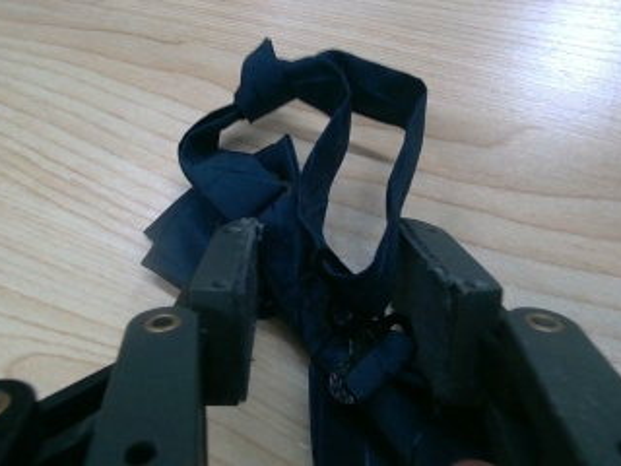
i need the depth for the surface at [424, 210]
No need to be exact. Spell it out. Twelve centimetres
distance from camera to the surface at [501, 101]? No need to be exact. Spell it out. Fourteen centimetres
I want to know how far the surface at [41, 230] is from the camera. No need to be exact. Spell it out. Thirteen centimetres
